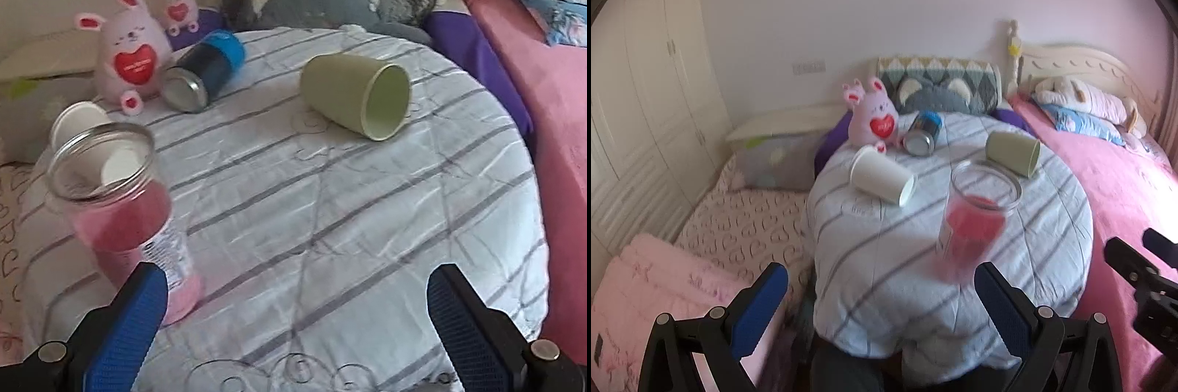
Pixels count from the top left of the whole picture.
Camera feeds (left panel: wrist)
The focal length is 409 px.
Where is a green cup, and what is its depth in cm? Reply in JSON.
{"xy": [360, 95], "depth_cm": 36.8}
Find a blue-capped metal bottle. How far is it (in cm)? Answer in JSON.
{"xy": [205, 68], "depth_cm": 45.8}
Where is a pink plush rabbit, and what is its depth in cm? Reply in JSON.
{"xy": [129, 55], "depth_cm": 47.3}
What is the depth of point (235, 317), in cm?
26.8
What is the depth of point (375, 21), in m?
1.053
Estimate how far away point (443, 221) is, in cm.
31.4
